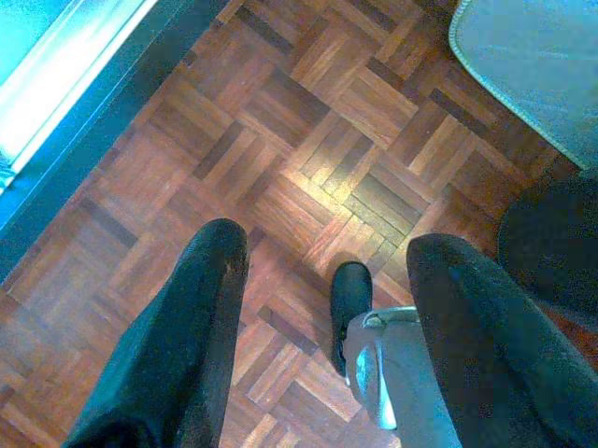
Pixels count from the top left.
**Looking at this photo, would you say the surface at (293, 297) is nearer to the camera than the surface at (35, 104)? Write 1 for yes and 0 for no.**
0

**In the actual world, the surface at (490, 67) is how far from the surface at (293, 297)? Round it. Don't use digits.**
Forty-nine centimetres.

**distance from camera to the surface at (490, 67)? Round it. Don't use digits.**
Sixty centimetres.

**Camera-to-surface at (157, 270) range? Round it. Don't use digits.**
Sixty-five centimetres.

